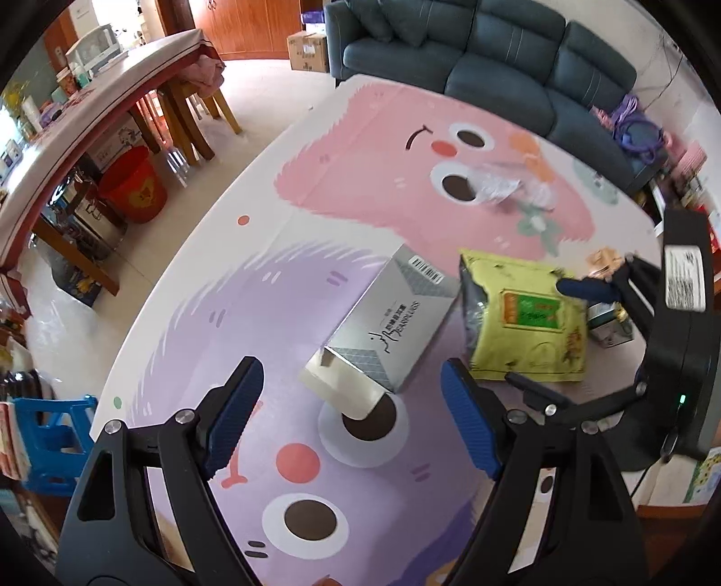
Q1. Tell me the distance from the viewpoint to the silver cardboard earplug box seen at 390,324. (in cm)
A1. ~18.9 cm

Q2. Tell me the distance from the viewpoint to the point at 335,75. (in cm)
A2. ~143.3 cm

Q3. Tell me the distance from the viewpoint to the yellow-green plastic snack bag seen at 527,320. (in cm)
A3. ~19.0 cm

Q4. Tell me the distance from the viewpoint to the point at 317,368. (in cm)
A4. ~18.6 cm

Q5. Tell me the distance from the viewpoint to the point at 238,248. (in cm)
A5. ~23.1 cm

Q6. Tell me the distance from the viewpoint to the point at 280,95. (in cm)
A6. ~160.1 cm

